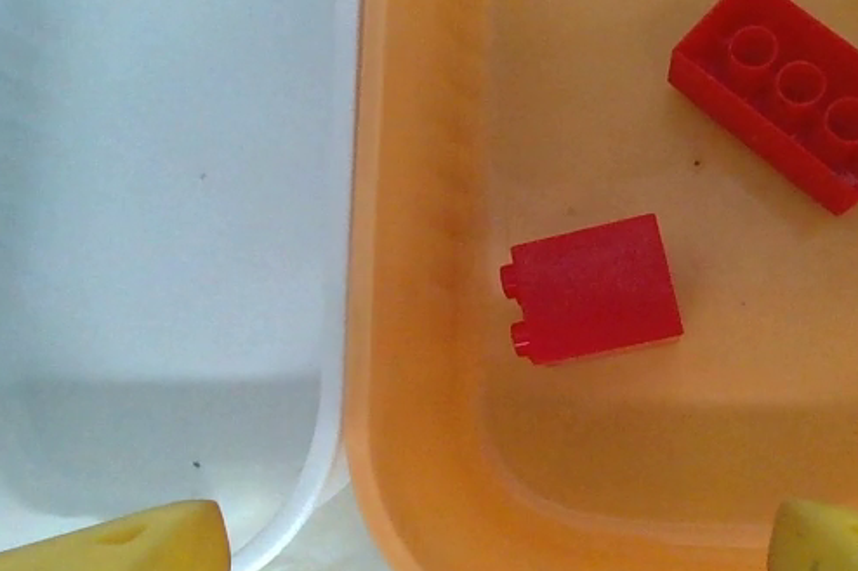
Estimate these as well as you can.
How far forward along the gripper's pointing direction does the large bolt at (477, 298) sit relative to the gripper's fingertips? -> Large bolt not visible.
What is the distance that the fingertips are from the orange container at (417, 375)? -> 0.084 m.
